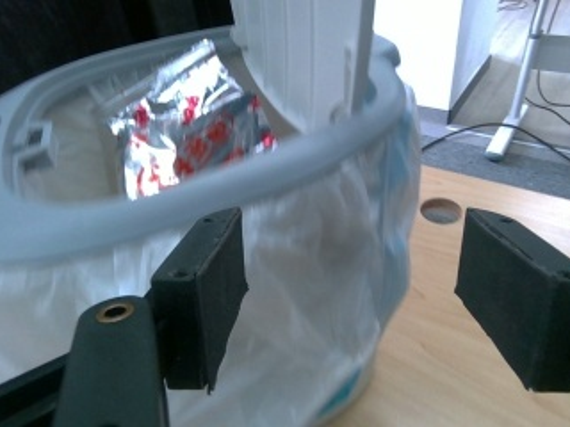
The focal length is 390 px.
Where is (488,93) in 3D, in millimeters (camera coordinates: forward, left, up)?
(1939, -1071, 632)

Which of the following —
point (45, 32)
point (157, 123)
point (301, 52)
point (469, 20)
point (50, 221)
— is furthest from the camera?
point (469, 20)

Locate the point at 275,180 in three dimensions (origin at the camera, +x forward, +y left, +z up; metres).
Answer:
(0.131, 0.003, 0.011)

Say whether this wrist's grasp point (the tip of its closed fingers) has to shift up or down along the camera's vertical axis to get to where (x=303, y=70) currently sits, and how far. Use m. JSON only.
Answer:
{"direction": "up", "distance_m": 0.076}

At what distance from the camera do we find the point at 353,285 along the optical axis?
0.564 feet

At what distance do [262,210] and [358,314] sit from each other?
0.268ft

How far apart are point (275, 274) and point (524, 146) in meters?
1.777

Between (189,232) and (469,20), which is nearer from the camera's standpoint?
(189,232)

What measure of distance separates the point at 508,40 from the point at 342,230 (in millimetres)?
2987

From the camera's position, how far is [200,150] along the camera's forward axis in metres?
0.238

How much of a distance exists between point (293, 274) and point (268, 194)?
3.4 centimetres

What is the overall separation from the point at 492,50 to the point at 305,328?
9.129 feet

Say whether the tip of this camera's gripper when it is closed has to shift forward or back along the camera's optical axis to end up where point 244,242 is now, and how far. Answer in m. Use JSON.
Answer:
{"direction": "forward", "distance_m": 0.020}

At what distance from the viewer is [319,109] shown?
0.182m

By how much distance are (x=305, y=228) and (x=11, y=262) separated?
9.2 centimetres

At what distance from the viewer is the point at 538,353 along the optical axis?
0.220 feet

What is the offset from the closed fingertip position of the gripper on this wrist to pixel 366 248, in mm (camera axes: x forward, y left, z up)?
(53, -16, -9)

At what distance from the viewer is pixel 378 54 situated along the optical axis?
0.615ft

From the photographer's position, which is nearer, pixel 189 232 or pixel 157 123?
pixel 189 232

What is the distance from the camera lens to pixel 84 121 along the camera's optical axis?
25.2cm

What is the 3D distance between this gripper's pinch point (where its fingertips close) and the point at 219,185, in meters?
0.046

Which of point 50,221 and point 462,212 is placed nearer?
point 50,221

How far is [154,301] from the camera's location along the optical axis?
71mm

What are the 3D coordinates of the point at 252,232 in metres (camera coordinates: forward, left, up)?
(0.131, 0.011, -0.006)

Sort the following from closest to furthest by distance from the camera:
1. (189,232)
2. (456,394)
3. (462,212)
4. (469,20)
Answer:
(189,232) < (456,394) < (462,212) < (469,20)

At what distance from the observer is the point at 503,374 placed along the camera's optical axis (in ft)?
0.988

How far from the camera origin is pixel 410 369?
12.56 inches
